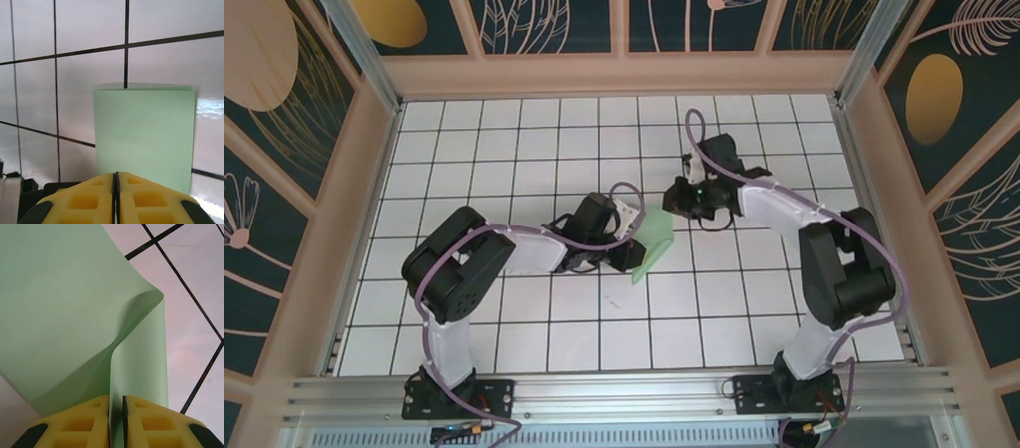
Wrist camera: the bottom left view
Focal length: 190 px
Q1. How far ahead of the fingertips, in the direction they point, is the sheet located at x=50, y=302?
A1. About 23 mm.

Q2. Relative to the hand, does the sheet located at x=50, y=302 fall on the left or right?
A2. Left.

